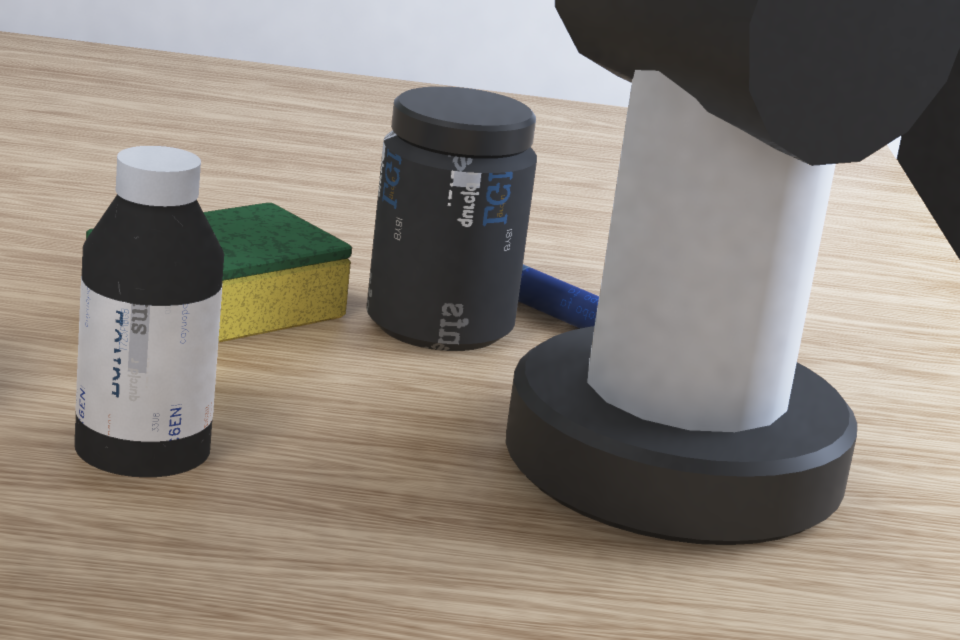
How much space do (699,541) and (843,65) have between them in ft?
0.60

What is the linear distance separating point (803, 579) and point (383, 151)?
277mm

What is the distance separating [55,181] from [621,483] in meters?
0.43

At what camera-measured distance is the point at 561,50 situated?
1.27 m

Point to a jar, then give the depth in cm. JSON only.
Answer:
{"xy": [452, 218], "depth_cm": 82.0}

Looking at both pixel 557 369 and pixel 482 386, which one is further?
pixel 482 386

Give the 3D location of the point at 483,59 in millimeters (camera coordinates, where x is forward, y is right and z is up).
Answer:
(1271, 2, 176)

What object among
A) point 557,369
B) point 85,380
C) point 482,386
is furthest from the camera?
point 482,386

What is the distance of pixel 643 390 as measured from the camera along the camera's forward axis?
0.72 meters

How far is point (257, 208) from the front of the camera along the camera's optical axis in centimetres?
89.1

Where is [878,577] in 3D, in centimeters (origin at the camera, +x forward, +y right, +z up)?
(69.9, 14.8, -9.5)

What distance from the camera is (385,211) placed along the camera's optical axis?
83.8cm

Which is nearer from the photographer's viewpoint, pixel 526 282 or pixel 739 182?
pixel 739 182

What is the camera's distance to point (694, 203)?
27.03 inches

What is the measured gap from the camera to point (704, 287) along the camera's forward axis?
27.39 inches

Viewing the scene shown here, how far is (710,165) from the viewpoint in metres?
0.68

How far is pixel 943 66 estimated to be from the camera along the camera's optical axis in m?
0.68

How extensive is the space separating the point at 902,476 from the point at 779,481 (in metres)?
0.11
